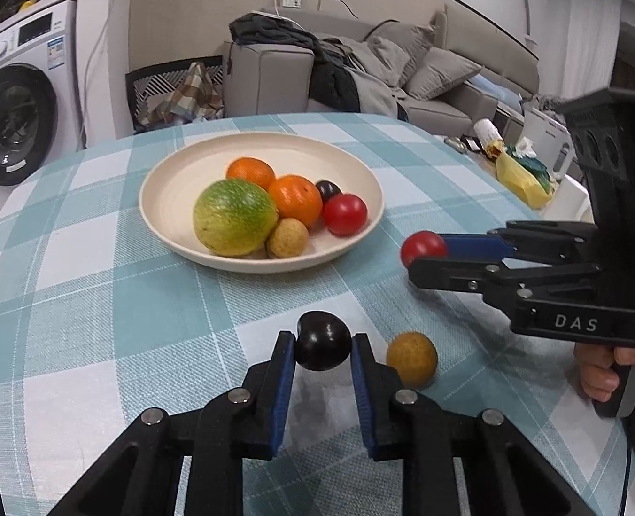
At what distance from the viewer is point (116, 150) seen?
0.35 m

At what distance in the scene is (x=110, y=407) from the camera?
123mm

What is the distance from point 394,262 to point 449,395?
12.4cm

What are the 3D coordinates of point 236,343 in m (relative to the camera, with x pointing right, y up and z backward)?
(-0.052, -0.054, -0.174)

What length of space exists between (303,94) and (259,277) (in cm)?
102.2

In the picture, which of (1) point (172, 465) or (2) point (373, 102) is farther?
(2) point (373, 102)

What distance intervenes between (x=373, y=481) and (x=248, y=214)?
0.19m

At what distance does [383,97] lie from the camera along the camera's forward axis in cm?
115.1

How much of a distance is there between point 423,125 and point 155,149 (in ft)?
4.66

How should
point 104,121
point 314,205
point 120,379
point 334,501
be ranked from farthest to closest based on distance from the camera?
point 104,121
point 314,205
point 120,379
point 334,501

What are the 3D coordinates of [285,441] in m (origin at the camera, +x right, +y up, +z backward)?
(-0.018, -0.100, -0.134)

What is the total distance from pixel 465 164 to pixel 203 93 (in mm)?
1633

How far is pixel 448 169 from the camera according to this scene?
1.398 feet

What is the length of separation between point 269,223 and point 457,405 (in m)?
0.18

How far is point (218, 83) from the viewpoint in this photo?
5.127 feet

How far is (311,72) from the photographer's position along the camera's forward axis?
947 millimetres

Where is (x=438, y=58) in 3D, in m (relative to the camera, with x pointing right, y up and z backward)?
(0.765, 1.281, -1.401)

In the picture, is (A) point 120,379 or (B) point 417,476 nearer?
(B) point 417,476

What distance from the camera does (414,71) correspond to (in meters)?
1.46

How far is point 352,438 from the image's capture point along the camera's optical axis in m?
0.14

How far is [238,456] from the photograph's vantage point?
0.202 feet

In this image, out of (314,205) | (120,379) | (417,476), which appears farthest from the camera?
(314,205)

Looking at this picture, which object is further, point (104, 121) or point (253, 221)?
point (104, 121)
